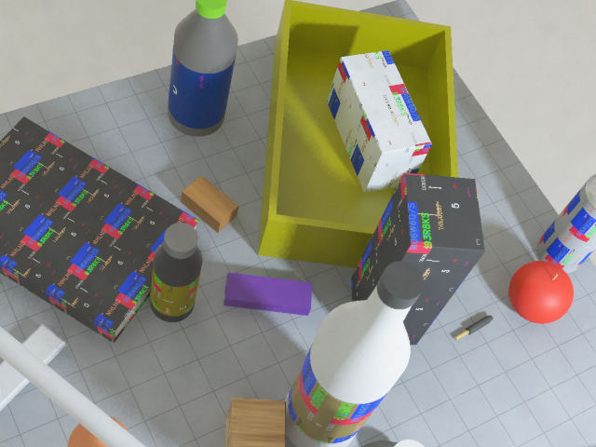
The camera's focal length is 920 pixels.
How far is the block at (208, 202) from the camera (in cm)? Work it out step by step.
Actual span ≈ 5.9 cm
Edge pixels: (188, 186), (230, 221)
Span in the image = √((230 − 188)² + (221 − 186)²) = 55 px
Depth = focal length × actual span / span in the image = 920 × 5.9 / 55 = 98.7 cm
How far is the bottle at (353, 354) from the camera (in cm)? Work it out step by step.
Actual span ≈ 7.4 cm
Edge pixels: (315, 336), (399, 377)
Span in the image = √((399 − 315)² + (377 − 336)²) = 93 px
Depth = focal length × actual span / span in the image = 920 × 7.4 / 93 = 73.2 cm
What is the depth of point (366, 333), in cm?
69.2
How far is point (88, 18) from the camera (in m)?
2.21
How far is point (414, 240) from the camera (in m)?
0.77
